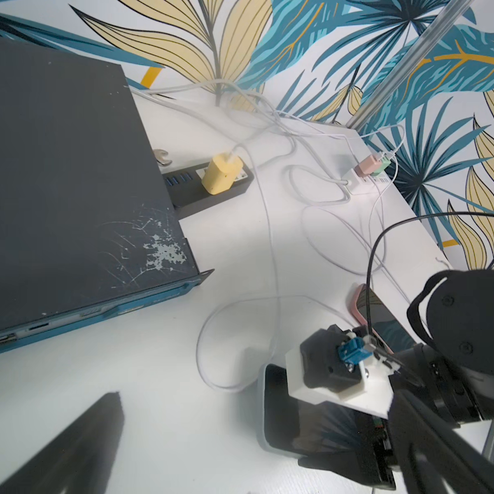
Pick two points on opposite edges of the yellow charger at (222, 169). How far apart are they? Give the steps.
Actual size ≈ 5.6 cm
Edge pixels: (209, 192), (232, 155)
Apparent size = √((232 - 209)² + (192 - 155)²) = 44 px
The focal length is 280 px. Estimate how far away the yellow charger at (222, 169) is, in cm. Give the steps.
Distance = focal length × actual size / apparent size = 280 × 5.6 / 44 = 35.6 cm
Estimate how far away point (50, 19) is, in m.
0.340
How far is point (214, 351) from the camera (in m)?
0.303
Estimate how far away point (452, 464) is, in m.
0.066
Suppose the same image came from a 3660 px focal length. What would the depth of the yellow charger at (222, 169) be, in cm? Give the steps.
Distance = focal length × actual size / apparent size = 3660 × 5.6 / 44 = 465.8 cm
